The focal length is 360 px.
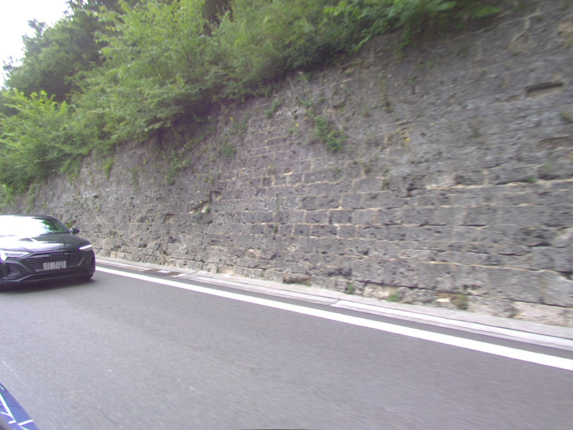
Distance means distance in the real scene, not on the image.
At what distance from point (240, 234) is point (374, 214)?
11.3 ft

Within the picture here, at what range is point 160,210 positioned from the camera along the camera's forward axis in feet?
37.0

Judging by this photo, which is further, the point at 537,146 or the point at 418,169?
the point at 418,169

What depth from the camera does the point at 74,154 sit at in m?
16.8

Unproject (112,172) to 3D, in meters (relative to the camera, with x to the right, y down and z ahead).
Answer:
(-7.10, -1.69, 14.45)

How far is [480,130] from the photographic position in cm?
565

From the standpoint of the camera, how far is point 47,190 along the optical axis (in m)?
19.8

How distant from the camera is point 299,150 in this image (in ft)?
26.2

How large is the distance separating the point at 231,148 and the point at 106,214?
23.7 ft

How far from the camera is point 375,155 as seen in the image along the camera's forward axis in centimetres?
672

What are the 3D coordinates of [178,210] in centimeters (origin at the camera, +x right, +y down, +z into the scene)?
(-323, -14, 1059)

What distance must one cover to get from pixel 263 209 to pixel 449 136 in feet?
13.6

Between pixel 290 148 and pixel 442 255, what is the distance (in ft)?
13.5

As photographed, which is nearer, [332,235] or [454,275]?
[454,275]

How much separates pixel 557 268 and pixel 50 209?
2109cm

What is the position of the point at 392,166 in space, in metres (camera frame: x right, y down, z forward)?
(1.91, -0.86, 6.48)

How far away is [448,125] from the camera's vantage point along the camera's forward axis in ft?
19.8

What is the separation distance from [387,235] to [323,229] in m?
1.36

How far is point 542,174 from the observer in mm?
4977

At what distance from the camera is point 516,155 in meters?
5.25

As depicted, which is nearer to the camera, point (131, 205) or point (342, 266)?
point (342, 266)

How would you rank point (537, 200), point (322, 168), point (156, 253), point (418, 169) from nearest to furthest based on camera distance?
point (537, 200), point (418, 169), point (322, 168), point (156, 253)

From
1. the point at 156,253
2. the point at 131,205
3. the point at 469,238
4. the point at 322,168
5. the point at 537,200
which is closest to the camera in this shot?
the point at 537,200
